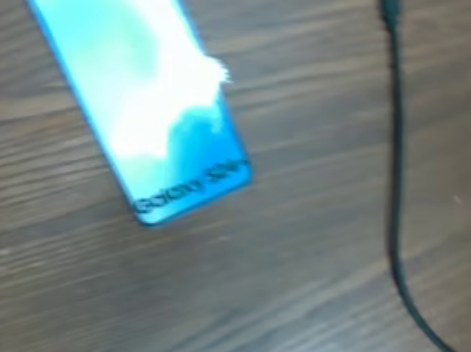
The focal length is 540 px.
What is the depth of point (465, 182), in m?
0.359
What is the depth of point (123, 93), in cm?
30.7
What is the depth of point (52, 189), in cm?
31.6
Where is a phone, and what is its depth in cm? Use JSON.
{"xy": [142, 76], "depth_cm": 30.7}
